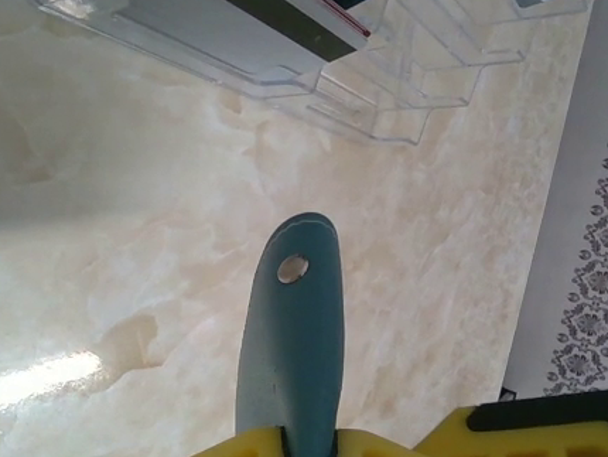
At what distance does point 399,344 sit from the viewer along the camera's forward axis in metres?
0.424

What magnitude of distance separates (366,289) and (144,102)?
8.19 inches

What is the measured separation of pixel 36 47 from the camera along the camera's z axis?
6.48 inches

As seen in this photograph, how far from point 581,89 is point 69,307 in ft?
2.291

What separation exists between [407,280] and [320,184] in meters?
0.149

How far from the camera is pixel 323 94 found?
0.910 ft

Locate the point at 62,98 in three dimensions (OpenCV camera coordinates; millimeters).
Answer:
(-75, -40, 174)

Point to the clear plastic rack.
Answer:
(400, 95)

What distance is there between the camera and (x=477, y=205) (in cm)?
48.5

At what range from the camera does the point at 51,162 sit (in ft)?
0.577

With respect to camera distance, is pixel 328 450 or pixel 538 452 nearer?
pixel 328 450

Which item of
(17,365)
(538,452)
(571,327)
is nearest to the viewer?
(538,452)

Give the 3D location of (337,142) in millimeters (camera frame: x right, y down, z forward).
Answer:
(18, -45, 296)

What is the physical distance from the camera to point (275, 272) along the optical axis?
0.110 m

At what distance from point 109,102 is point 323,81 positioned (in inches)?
4.68

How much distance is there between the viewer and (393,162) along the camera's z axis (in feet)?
1.147

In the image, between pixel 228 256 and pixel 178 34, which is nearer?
pixel 178 34

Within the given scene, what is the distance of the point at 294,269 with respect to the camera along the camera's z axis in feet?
0.354
